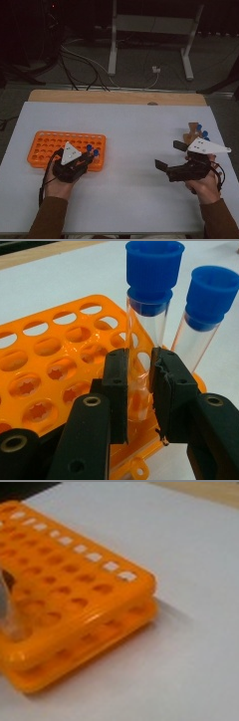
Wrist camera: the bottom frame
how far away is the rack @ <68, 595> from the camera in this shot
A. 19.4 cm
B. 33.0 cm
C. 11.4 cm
B
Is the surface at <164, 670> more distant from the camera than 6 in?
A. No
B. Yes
B
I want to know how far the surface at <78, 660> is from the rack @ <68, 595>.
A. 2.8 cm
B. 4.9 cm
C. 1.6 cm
B
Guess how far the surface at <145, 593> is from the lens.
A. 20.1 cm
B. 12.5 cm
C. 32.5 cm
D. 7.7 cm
C
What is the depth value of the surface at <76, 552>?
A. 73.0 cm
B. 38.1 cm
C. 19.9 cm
B
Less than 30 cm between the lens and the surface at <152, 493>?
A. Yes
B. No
B
